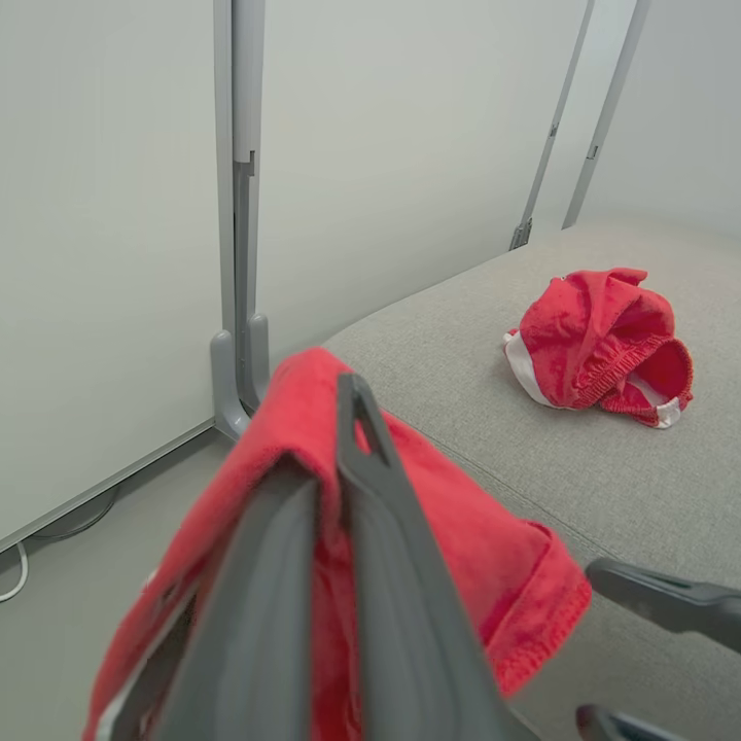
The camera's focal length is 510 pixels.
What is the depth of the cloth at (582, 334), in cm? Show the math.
True size ≈ 16.1 cm
Opposite edges: (519, 322), (690, 357)
Size in pixels = sqrt((690 - 519)^2 + (357 - 322)^2) = 175 px
Distance from the camera = focal length * true size / size in pixels = 510 * 16.1 / 175 = 46.9 cm
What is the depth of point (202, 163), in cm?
63.3
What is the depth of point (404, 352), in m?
0.56
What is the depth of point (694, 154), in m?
1.17
